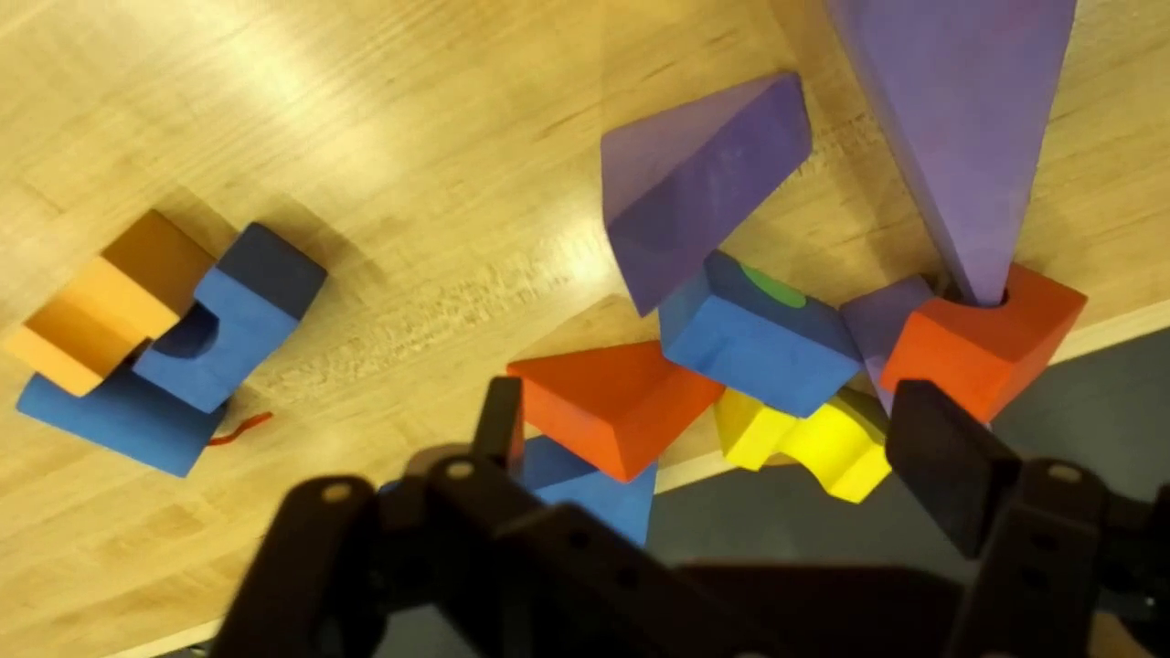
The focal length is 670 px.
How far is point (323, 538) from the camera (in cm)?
9.4
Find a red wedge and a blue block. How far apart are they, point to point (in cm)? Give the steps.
Red wedge: at (613, 401), depth: about 29.5 cm
Blue block: at (769, 352), depth: about 27.4 cm
Difference across the image: about 6.7 cm
Depth difference = 29.5 - 27.4 = 2.1 cm
Total distance = sqrt(difference across the image^2 + depth difference^2) = sqrt(6.7^2 + 2.1^2) = 7.0 cm
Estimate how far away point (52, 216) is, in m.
0.28
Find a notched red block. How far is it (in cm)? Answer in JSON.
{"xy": [992, 339], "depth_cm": 24.2}
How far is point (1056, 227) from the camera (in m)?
0.28
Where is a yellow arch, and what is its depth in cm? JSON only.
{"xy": [809, 439], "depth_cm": 32.3}
